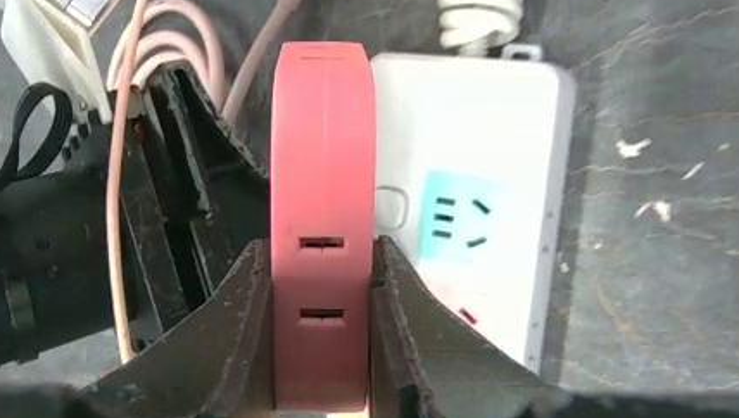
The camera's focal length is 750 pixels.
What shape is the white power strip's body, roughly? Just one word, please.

Rectangular

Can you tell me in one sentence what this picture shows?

A gripper holds a long red object with two dark slots above a white power strip on a grey marbled surface, with a black device and pinkish cables to the left.

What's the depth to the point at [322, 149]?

Approximately 12.1 centimeters.

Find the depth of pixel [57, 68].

Approximately 25.0 centimeters.

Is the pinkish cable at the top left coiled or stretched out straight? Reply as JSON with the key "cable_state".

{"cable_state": "coiled"}

